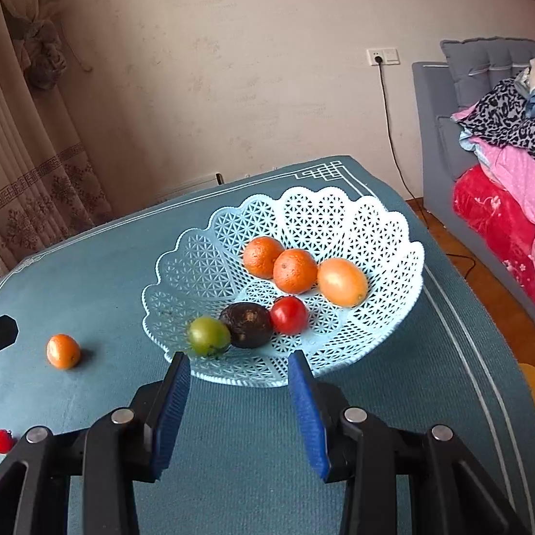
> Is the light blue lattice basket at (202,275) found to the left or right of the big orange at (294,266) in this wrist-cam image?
Left.
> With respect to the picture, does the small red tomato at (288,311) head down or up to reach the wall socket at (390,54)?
Up.
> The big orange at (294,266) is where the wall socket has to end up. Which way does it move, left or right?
Left.
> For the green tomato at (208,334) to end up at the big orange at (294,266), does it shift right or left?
Right.
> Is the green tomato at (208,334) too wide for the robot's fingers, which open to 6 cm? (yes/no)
No.
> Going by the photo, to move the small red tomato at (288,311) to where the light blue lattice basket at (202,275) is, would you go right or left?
Left.
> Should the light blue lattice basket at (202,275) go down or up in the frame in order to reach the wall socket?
Up.
